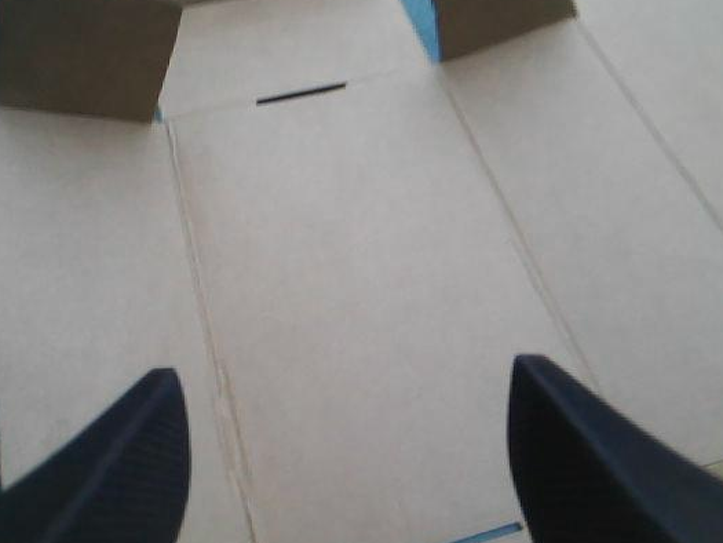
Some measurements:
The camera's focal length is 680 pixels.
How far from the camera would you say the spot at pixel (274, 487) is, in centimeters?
32.5
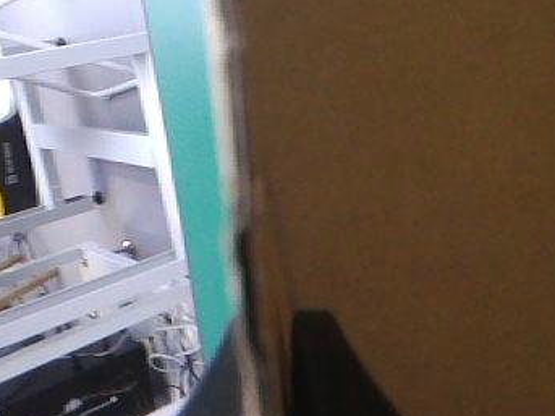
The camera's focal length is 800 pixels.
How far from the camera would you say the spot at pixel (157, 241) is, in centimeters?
262.7
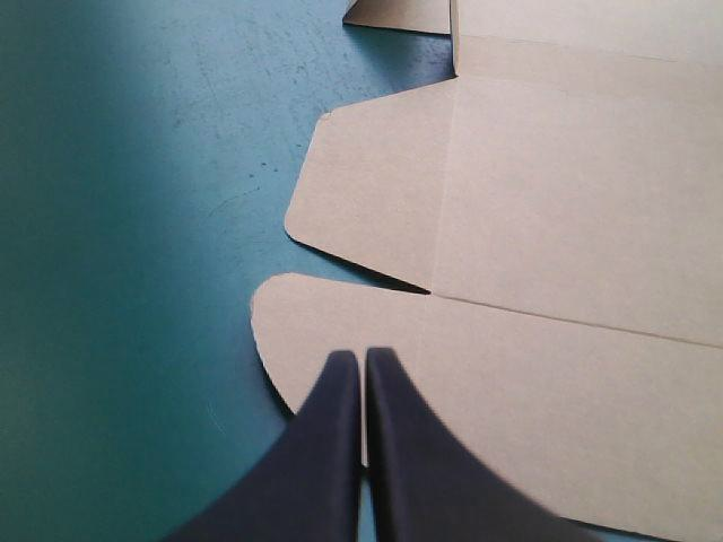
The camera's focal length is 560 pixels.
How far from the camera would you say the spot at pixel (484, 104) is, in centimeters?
42.8
